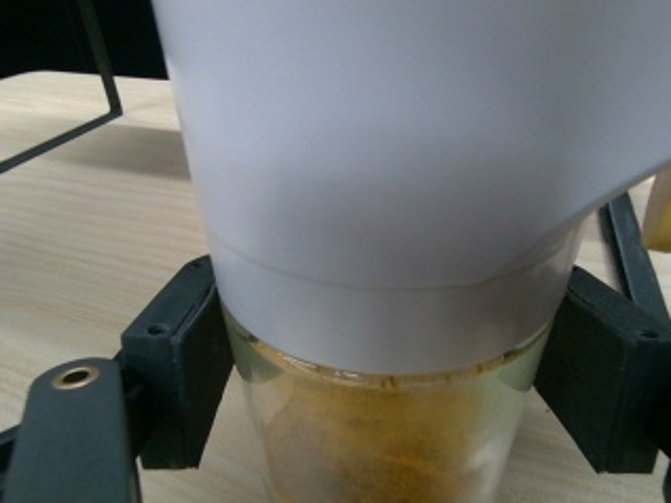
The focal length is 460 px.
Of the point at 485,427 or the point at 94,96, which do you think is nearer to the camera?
the point at 485,427

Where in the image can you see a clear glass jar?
(394, 432)

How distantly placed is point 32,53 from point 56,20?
0.101m

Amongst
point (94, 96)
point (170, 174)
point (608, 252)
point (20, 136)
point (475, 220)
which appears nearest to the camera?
point (475, 220)

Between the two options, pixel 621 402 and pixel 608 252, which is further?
pixel 608 252

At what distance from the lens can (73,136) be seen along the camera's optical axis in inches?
15.77

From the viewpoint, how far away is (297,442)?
73 millimetres

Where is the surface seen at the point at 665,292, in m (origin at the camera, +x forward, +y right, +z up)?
(0.226, 0.163, -0.020)

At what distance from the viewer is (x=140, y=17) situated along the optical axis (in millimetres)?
1225

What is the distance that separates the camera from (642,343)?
6.8cm

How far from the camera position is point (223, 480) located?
15.1cm

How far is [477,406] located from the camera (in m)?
0.066

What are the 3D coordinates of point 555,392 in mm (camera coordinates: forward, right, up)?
(87, 42, -27)

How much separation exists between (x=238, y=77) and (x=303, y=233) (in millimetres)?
17

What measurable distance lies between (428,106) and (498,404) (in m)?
0.048

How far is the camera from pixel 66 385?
64mm

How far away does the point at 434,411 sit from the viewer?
64 mm

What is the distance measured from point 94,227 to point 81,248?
23 millimetres
